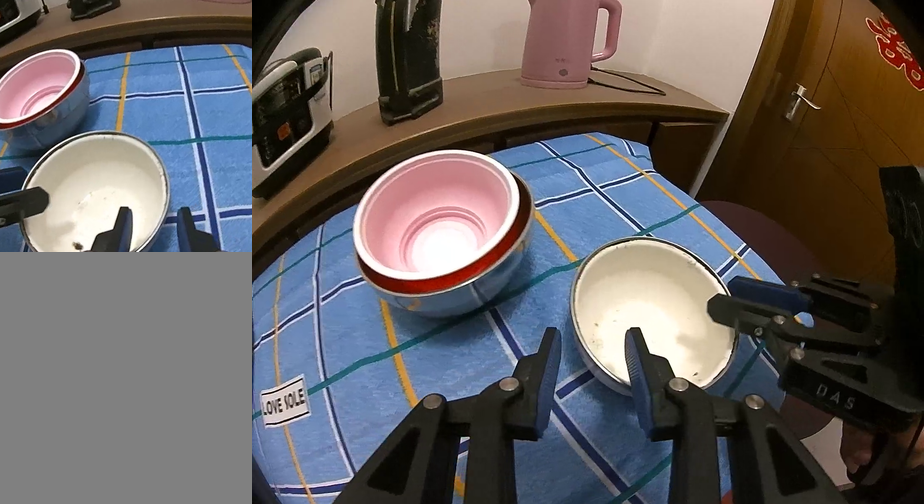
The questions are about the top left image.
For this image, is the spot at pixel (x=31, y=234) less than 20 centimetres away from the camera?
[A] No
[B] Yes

B

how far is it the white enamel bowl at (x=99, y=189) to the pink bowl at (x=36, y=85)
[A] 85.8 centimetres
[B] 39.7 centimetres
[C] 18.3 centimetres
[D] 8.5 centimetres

C

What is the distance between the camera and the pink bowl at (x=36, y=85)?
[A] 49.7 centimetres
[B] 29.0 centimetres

B

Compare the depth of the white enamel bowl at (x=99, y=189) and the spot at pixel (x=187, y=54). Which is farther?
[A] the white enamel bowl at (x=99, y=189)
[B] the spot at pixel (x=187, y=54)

B

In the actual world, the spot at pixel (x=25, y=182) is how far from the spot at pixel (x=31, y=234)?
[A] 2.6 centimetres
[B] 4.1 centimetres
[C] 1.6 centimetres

B

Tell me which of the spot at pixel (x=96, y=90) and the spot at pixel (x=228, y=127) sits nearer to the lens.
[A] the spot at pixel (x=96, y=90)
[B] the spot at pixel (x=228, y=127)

B

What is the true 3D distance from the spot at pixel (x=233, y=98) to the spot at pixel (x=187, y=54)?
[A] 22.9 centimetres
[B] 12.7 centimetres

B

